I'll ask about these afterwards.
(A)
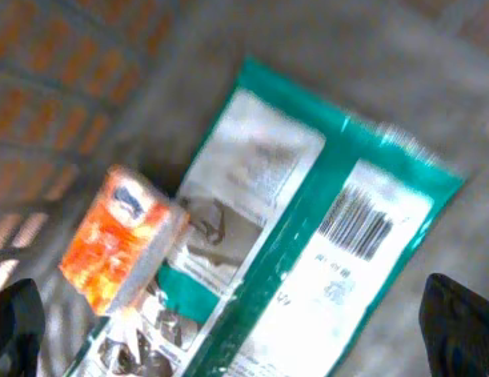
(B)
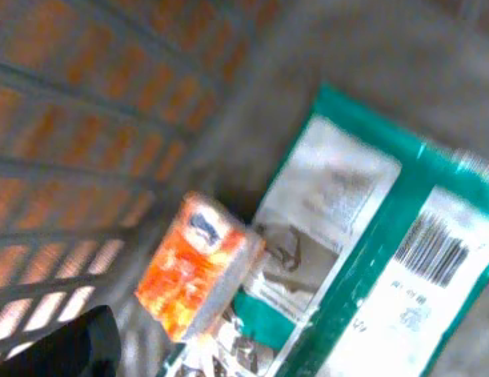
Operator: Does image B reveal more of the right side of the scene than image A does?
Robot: no
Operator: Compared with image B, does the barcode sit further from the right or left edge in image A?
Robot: right
